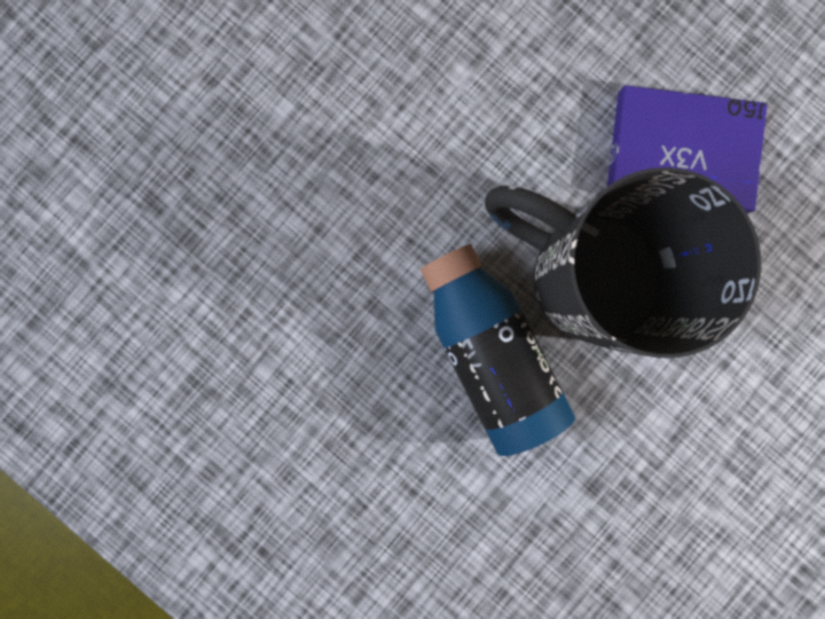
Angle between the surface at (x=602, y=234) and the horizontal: 0 deg
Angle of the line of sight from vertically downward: 1 deg
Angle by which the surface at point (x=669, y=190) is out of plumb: 1 deg
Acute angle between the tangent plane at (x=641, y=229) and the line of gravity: 5 deg
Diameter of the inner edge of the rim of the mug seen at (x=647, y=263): 2.9 in
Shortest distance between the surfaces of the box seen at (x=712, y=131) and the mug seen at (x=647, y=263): 0.4 in
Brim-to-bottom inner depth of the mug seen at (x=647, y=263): 3.7 in
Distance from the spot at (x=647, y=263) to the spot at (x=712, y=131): 3.1 in
